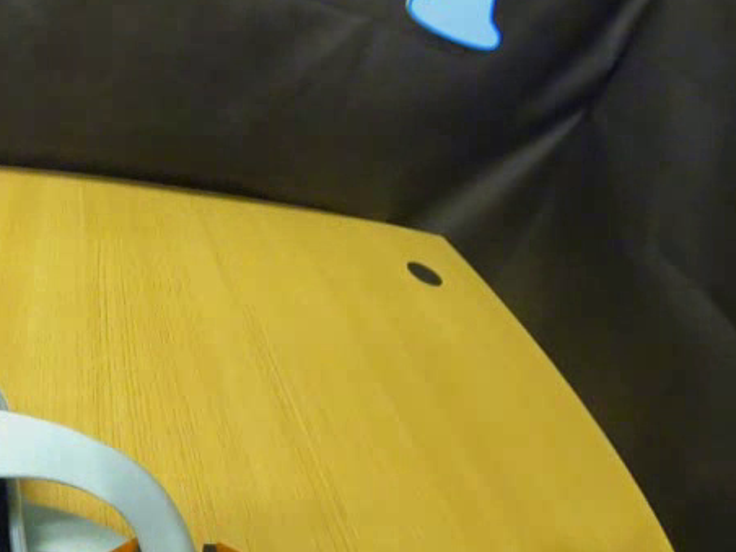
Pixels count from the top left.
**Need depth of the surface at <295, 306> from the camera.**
515 mm

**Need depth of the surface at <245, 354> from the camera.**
419 mm

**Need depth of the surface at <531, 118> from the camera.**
784 mm

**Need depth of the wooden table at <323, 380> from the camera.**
440 mm

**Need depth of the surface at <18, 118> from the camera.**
451 mm

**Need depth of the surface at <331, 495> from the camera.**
333 mm

